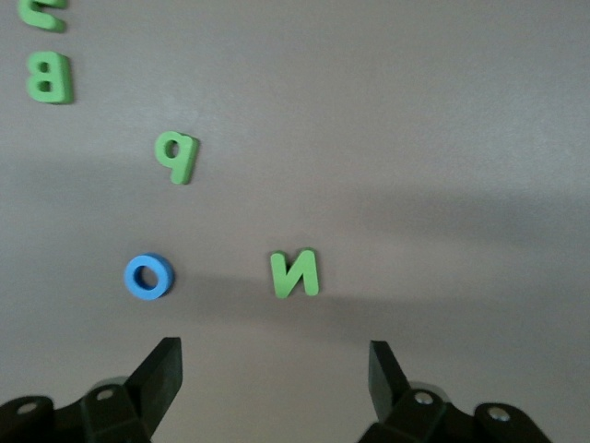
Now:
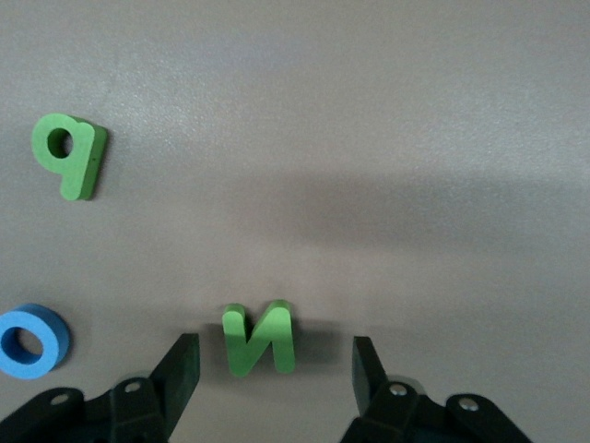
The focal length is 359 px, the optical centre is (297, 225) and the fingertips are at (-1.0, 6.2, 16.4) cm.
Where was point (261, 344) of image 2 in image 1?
[296, 275]
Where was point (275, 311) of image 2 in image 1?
[305, 253]
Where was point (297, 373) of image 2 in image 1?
[320, 295]
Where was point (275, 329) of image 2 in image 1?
[304, 266]
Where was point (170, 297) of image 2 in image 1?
[237, 247]
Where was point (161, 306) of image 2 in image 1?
[231, 253]
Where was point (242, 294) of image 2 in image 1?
[283, 244]
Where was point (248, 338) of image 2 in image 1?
[287, 273]
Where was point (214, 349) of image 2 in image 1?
[266, 280]
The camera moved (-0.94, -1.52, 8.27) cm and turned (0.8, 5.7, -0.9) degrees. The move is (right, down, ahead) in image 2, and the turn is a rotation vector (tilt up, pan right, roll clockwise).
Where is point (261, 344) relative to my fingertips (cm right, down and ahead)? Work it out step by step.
Same point in image 1: (296, 275)
Lens distortion: small
With the camera's turn undone = (296, 275) rotated by (-0.8, -5.7, 0.9) degrees = (259, 280)
Shift in y = 280 - 344 = -64 px
Pixels from centre = 280 - 225 = 55 px
Depth = (focal length · move down - pixels from centre · move ahead) / shift = (359 · (-1.52) - 55 · 8.27) / (-64) = (-545.68 - 454.85) / (-64) = -1000.53 / (-64) = 15.6 cm
Right of the camera = (x - centre x) · depth / focal length = (261 - 297) · 15.6 / 359 = -1.6 cm
Down from the camera = (y - centre y) · depth / focal length = (344 - 225) · 15.6 / 359 = 5.2 cm
From the fingertips = (right, down, depth) - fingertips = (-1.6, 5.2, 15.6) - (-1.0, 6.2, 16.4) = (-0.6, -1.0, -0.8) cm
Would closing now pinch that exact spot? maybe
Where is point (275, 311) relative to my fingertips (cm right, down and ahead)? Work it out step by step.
Same point in image 1: (305, 253)
Lens distortion: small
With the camera's turn undone = (305, 253) rotated by (-0.8, -5.7, 0.9) degrees = (269, 258)
Shift in y = 258 - 311 = -53 px
Pixels from centre = 258 - 225 = 33 px
Depth = (focal length · move down - pixels from centre · move ahead) / shift = (359 · (-1.52) - 33 · 8.27) / (-53) = (-545.68 - 272.91) / (-53) = -818.59 / (-53) = 15.4 cm
Right of the camera = (x - centre x) · depth / focal length = (275 - 297) · 15.4 / 359 = -0.9 cm
Down from the camera = (y - centre y) · depth / focal length = (311 - 225) · 15.4 / 359 = 3.7 cm
From the fingertips = (right, down, depth) - fingertips = (-0.9, 3.7, 15.4) - (-1.0, 6.2, 16.4) = (0.1, -2.5, -1.0) cm
Would closing now pinch that exact spot? no
